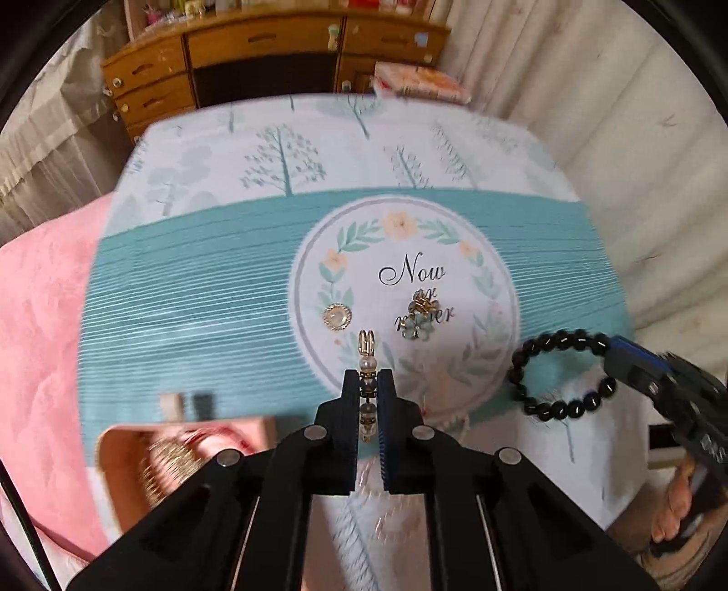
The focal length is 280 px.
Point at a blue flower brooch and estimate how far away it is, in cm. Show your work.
Position in the image: (417, 324)
Edge pixels: (408, 339), (431, 298)
Size in the image = sqrt((431 - 408)^2 + (339 - 298)^2) = 47 px
Physical size: about 3.6 cm
Distance from the camera = focal length * physical size / size in the image = 280 * 3.6 / 47 = 21.4 cm
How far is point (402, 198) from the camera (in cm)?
26.0
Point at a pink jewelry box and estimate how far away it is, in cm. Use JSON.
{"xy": [182, 448], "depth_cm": 14.8}
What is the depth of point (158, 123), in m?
0.264
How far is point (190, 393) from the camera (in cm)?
17.2
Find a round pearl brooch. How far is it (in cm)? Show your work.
Position in the image: (337, 316)
Edge pixels: (327, 327), (347, 306)
Size in the image = sqrt((347 - 327)^2 + (327 - 306)^2) = 29 px
Physical size: about 2.2 cm
Distance from the camera = focal length * physical size / size in the image = 280 * 2.2 / 29 = 21.2 cm
